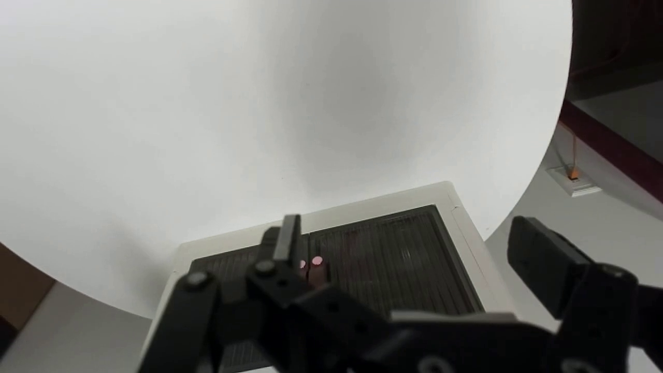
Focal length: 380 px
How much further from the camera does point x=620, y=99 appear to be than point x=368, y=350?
Point x=620, y=99 is 1135 mm farther back.
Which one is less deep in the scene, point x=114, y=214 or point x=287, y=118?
That would be point x=287, y=118.
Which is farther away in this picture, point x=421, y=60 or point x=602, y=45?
Point x=602, y=45, by depth.
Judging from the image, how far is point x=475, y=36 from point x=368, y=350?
Best guess: 487 mm.
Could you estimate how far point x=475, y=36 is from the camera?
I'd say 476 mm.
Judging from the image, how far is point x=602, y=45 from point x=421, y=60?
About 1090 mm apart.
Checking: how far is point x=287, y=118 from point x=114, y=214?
Looks like 338 mm.
